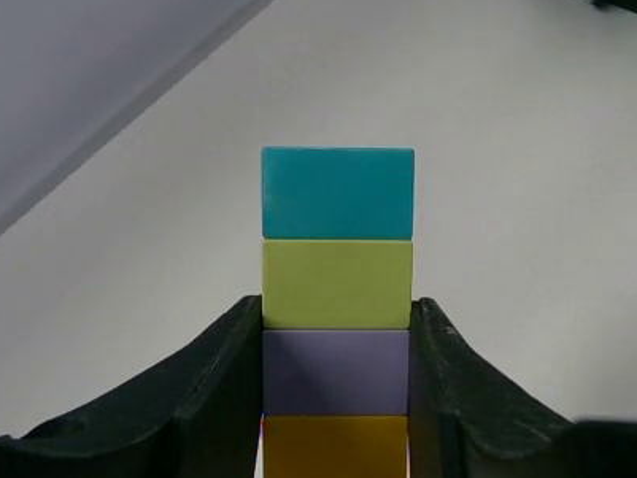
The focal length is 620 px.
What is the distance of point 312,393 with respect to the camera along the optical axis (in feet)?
0.418

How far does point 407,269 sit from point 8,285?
0.419 m

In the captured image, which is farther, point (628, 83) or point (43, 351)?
point (43, 351)

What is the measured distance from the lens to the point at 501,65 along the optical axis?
0.436 m

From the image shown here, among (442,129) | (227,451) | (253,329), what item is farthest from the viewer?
(442,129)

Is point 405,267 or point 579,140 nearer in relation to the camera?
point 405,267

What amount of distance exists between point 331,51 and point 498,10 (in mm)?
131

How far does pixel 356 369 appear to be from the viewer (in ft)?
0.414

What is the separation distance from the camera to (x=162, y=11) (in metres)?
0.517

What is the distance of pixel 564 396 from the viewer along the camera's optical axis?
324 millimetres

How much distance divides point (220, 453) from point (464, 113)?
0.366 m

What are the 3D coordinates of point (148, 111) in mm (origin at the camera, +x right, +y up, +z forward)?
(-136, 102, 509)

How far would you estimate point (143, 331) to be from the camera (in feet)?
1.358

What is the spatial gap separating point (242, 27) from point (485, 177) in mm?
256

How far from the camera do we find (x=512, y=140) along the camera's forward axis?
406mm

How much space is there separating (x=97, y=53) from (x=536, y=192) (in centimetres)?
35.3

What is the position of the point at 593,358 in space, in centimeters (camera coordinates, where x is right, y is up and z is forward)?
(15.0, -6.5, 32.9)

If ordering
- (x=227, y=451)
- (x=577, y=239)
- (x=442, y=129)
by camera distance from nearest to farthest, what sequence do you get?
(x=227, y=451), (x=577, y=239), (x=442, y=129)

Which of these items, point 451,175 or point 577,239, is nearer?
point 577,239

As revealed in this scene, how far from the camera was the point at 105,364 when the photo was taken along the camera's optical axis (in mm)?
410

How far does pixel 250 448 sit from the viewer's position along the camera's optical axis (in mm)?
125

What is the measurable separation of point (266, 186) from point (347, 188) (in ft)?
0.053

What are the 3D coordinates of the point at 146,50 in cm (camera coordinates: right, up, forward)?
(-14.3, 15.8, 52.7)
